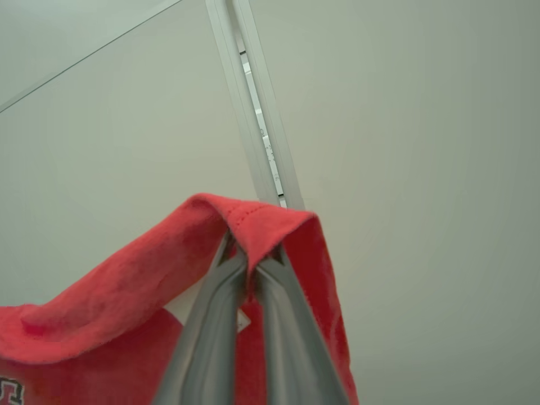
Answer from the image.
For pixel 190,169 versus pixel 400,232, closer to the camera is pixel 400,232.
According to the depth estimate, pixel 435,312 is 48.3 cm from the camera.
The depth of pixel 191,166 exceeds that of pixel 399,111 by 8.4 cm.
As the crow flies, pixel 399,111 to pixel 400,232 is 20.6 cm.
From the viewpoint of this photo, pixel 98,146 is 63.1 cm away.
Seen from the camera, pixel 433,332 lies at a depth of 48.3 cm.
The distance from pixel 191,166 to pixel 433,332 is 53.7 cm.
